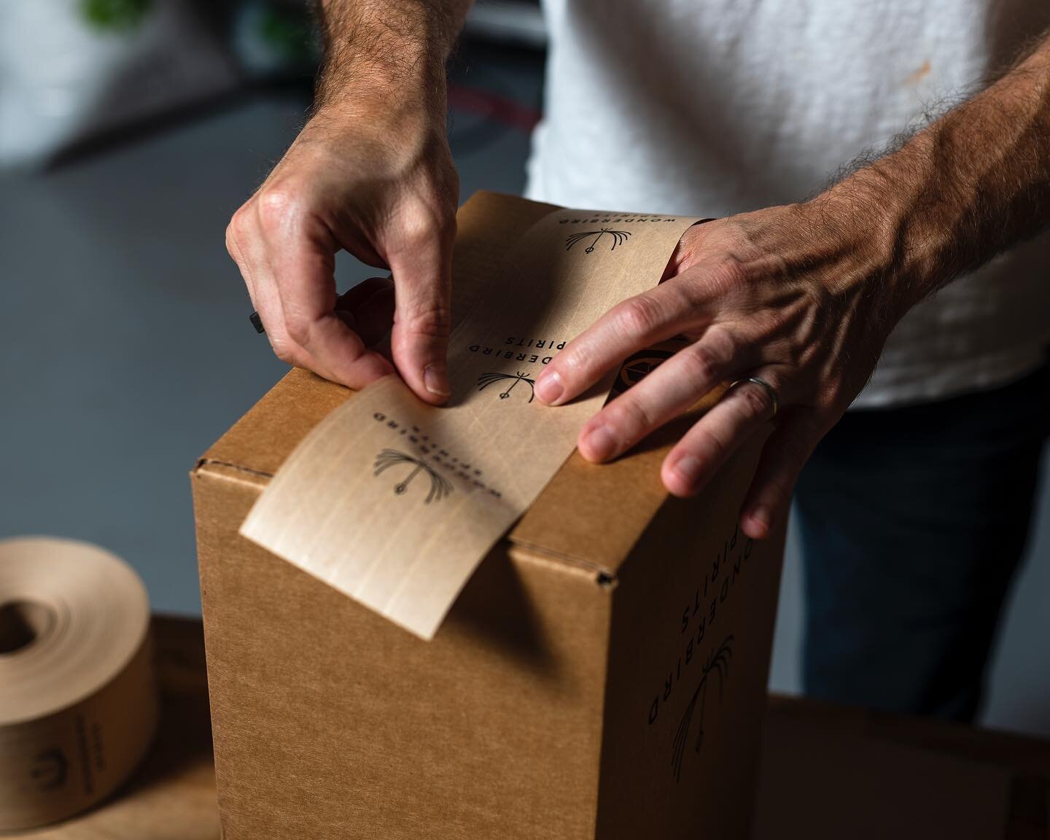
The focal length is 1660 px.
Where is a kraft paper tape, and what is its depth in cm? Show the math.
Pixel: (474, 448)
Edge pixels: (326, 581), (634, 215)
Span in the image = √((634 − 326)² + (581 − 215)²) = 478 px
Actual span ≈ 18.0 cm
Distance from the camera = focal length × actual span ÷ span in the image = 1660 × 18.0 ÷ 478 = 62.5 cm
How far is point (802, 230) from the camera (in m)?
0.711
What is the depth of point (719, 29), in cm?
89.1
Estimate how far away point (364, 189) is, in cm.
66.7
